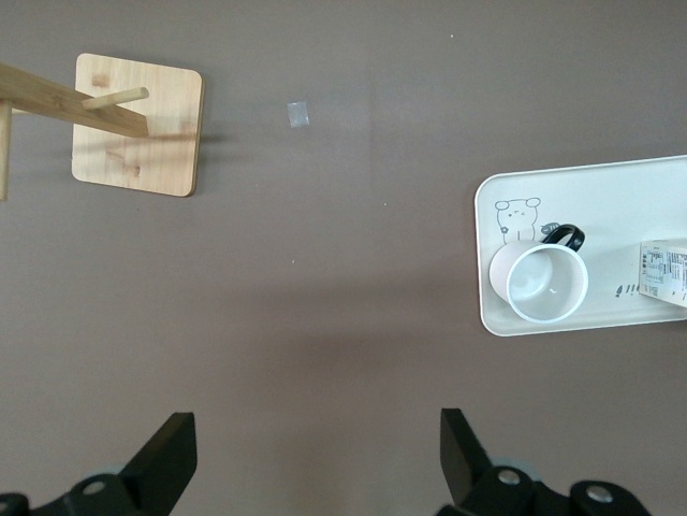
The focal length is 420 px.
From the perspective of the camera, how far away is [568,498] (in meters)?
0.101

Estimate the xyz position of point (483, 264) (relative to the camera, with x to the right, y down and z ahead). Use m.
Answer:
(0.185, 0.003, 0.562)

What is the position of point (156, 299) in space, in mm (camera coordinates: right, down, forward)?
(-268, 51, 581)

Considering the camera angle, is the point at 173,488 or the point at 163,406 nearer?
the point at 173,488

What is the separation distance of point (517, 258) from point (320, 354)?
0.292 metres

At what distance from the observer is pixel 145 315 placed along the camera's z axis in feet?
1.921

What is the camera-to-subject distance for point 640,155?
53.6cm

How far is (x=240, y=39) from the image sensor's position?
0.524 metres

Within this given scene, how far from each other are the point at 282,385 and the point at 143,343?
0.208 m

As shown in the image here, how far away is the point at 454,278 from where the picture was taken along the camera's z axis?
1.863 feet

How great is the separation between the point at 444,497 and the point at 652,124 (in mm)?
590

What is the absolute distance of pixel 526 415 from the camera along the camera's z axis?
1.958ft

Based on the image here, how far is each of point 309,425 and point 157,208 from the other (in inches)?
14.72

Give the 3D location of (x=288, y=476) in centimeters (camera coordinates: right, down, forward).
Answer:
(-8.8, 32.1, 62.1)

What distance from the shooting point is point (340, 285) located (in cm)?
57.2

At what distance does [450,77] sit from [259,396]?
505 mm

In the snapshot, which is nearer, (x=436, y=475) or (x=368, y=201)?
(x=368, y=201)

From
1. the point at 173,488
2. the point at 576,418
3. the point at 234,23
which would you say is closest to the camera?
the point at 173,488

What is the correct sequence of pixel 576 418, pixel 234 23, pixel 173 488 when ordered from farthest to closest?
pixel 576 418 → pixel 234 23 → pixel 173 488

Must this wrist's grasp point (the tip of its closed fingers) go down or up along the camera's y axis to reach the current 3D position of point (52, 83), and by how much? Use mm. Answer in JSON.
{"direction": "up", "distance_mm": 223}

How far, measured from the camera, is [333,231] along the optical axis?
1.840 feet

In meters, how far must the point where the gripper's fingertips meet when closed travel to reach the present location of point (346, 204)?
0.415

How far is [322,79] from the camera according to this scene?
530mm

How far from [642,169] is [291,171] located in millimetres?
459

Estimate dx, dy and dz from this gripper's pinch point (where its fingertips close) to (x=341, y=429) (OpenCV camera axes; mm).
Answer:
(3, 181, 442)

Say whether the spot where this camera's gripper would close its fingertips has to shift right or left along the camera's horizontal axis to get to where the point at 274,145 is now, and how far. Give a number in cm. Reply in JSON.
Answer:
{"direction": "left", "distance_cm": 8.5}
